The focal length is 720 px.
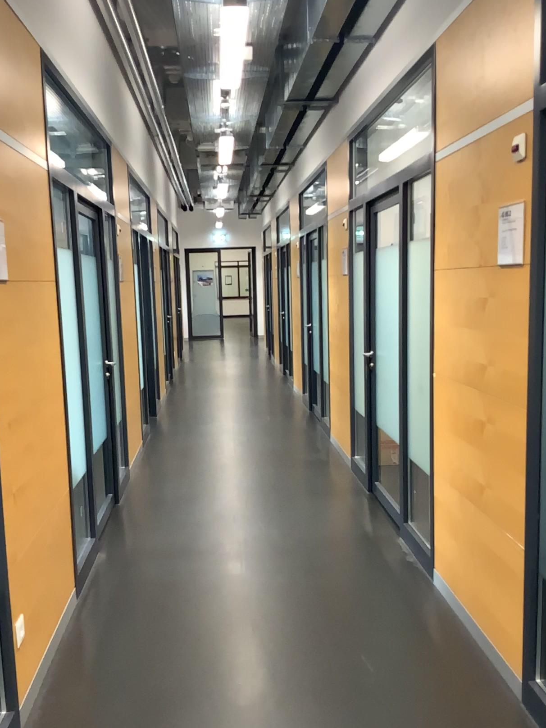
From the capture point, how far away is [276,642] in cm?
306

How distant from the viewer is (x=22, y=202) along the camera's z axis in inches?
106

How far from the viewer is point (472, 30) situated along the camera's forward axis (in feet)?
9.35

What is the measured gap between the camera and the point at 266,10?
4.52m

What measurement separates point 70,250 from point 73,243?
0.37 ft

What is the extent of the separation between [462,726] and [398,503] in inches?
88.4

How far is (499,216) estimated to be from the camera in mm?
2680

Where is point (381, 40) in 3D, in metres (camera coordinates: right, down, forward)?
(0.64, -1.91, 4.28)

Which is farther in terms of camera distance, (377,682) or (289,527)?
(289,527)

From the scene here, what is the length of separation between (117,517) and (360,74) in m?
3.35

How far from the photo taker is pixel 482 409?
2.94 metres

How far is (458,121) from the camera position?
118 inches

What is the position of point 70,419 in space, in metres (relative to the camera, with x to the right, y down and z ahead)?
(-0.98, 0.27, 3.45)

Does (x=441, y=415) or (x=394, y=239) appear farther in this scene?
(x=394, y=239)

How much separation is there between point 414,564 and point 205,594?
114 cm

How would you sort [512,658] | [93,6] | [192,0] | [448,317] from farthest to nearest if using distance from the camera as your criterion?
[93,6] → [192,0] → [448,317] → [512,658]

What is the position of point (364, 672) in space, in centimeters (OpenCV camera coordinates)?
(36, 121, 281)

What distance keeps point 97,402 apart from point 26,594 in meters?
1.73

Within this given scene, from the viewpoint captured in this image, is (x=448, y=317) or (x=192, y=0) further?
(x=192, y=0)

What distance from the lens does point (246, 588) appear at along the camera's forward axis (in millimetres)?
3619

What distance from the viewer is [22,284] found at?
2670 millimetres

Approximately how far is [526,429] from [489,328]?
53 centimetres

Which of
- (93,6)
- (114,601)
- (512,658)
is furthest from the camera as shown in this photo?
(93,6)
